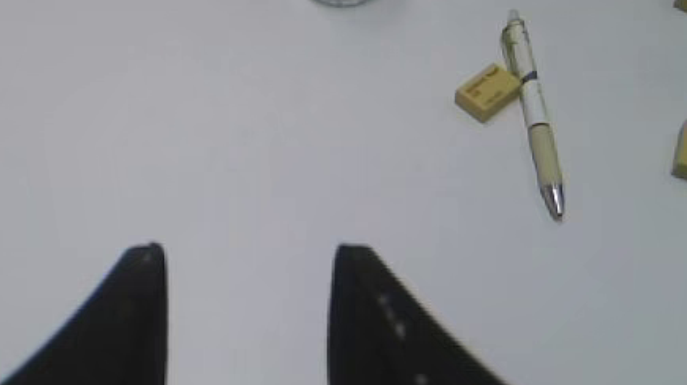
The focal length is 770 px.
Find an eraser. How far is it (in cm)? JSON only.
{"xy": [487, 93], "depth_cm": 43.6}
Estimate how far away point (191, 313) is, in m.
0.370
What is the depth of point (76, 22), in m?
0.511
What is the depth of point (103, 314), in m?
0.094
